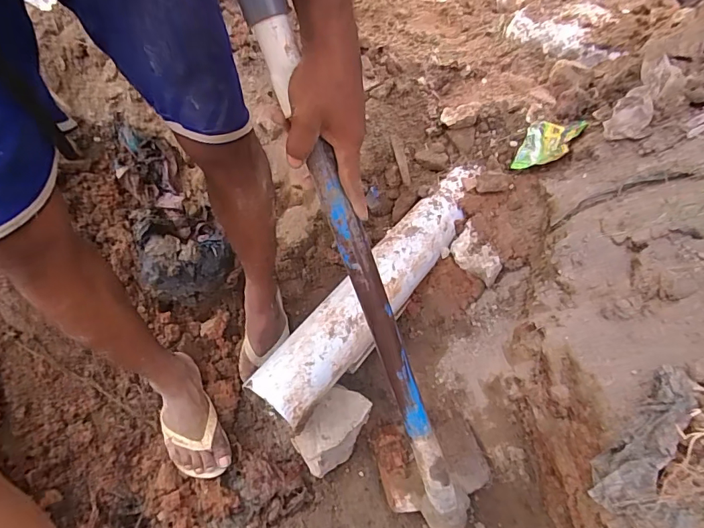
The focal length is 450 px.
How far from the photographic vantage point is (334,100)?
1.221 feet

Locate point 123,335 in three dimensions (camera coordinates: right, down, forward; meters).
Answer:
(-0.341, 0.107, 0.679)

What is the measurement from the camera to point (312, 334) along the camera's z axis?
0.773m

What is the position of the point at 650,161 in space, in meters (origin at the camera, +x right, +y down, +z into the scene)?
(0.479, -0.164, 0.729)

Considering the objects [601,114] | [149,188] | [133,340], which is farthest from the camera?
[149,188]

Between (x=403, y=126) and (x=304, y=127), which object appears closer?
(x=304, y=127)

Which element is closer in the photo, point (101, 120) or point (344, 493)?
point (344, 493)

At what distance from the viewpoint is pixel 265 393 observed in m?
0.717

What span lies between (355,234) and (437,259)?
1.603 feet

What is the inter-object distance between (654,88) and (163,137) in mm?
961

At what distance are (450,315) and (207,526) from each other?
584 mm

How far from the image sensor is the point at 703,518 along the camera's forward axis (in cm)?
45.0

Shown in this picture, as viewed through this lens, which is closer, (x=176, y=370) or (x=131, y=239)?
(x=176, y=370)

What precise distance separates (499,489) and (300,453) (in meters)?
0.350

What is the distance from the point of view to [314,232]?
3.270ft

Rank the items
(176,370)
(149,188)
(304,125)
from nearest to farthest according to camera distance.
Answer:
(304,125), (176,370), (149,188)

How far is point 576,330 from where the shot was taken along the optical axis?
69.4 cm

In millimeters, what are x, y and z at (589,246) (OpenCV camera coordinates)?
(384, -29, 732)

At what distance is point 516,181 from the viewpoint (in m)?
0.965

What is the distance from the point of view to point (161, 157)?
3.389 feet

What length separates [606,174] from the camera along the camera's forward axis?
0.786 meters

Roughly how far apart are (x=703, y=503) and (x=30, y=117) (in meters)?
0.820

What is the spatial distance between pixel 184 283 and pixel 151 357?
8.45 inches
